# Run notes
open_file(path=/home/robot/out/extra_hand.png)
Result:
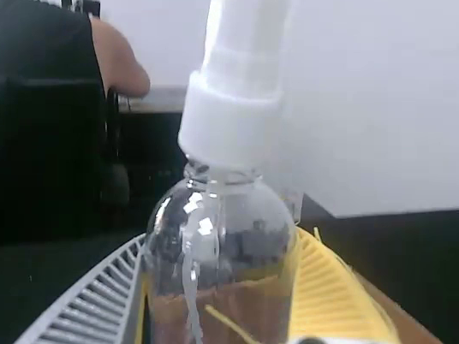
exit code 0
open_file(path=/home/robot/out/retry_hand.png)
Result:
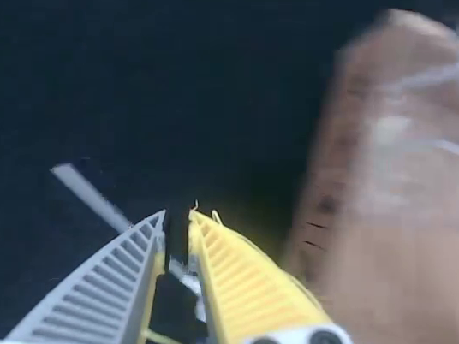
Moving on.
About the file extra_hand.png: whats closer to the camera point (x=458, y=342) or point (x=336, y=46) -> point (x=458, y=342)
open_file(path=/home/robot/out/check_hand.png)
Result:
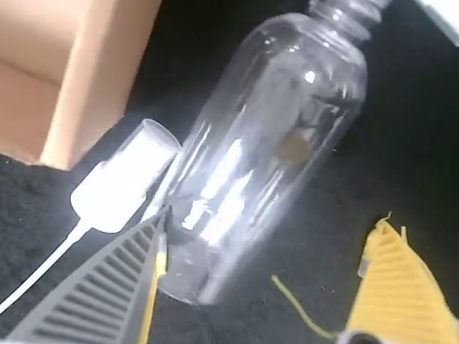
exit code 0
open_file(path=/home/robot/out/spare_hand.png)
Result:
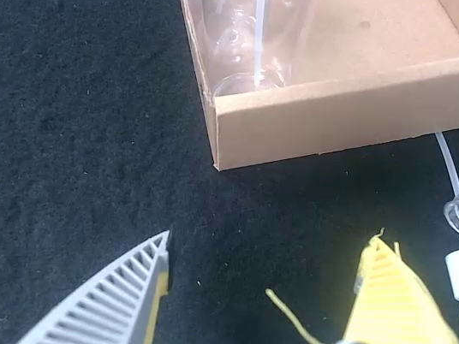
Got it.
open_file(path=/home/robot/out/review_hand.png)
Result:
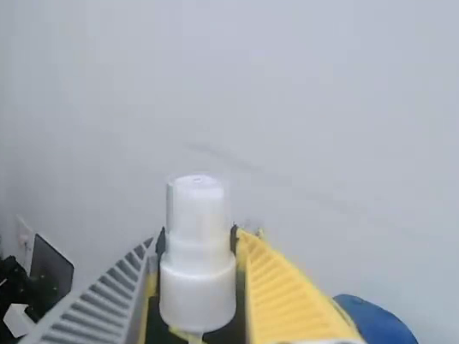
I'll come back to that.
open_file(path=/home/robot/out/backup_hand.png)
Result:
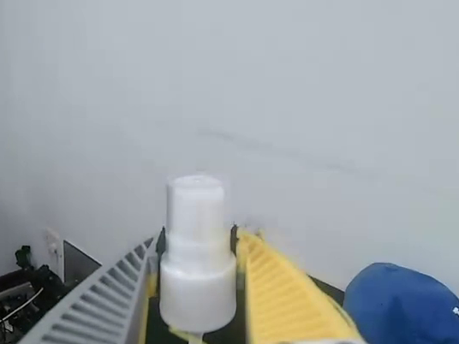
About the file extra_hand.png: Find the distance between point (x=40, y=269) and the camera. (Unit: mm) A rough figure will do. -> 377
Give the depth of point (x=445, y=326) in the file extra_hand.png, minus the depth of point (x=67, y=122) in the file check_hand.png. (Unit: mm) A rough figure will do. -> 249
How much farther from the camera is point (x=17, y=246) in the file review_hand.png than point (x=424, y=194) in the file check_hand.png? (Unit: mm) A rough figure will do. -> 1558
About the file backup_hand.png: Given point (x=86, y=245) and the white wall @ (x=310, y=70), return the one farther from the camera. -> point (x=86, y=245)
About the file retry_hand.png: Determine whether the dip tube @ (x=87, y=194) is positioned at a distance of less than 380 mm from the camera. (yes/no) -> yes
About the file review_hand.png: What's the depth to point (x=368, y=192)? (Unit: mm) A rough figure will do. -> 746
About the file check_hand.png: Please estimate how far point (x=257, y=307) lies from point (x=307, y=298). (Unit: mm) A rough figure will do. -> 23
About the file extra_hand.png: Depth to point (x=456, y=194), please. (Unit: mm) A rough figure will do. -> 917
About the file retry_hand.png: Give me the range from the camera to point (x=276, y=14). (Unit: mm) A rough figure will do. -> 226
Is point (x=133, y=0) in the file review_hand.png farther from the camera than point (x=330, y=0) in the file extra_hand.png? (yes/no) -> no
